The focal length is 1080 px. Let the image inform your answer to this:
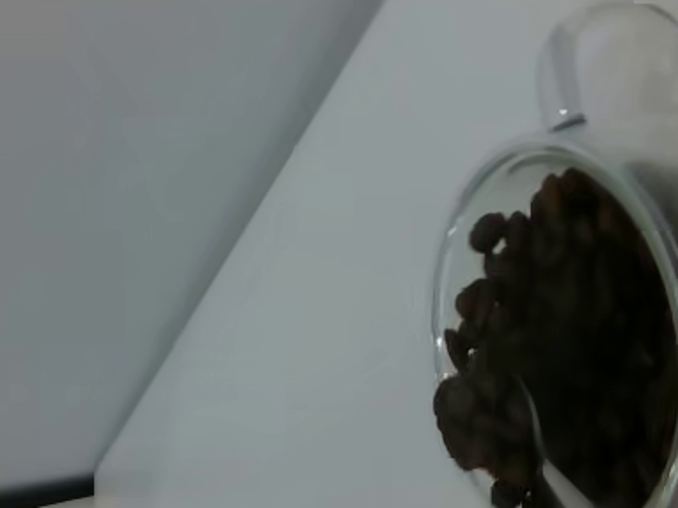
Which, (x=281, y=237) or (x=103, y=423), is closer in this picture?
(x=281, y=237)

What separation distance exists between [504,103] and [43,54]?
0.637 ft

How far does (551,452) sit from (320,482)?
0.985 feet

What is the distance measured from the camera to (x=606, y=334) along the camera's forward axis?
0.219m

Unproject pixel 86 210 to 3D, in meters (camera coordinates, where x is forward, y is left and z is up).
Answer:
(0.555, 0.131, 0.023)

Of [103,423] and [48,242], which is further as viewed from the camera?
[103,423]

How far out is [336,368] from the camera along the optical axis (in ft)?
1.600

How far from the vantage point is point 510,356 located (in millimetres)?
235

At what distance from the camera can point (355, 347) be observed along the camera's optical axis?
0.469 metres

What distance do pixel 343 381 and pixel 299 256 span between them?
0.234 ft

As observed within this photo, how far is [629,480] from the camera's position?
215mm

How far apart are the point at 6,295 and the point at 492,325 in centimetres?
43.9

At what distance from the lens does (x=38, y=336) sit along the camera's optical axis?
67.7cm

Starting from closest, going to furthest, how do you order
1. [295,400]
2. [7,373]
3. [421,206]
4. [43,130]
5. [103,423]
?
[421,206]
[43,130]
[295,400]
[7,373]
[103,423]

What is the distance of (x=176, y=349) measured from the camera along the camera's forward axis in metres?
0.721

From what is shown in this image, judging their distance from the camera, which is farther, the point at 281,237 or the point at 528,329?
the point at 281,237

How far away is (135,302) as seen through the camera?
0.669 metres

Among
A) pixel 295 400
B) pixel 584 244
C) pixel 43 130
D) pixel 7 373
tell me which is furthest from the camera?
pixel 7 373

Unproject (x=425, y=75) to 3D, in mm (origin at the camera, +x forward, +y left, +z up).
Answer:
(403, -31, 65)

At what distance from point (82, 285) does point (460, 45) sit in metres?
0.326

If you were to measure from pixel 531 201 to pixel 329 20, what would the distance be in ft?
0.836

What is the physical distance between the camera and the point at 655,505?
0.201 m

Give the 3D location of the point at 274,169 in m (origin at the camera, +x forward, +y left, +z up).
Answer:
(0.558, 0.033, 0.043)
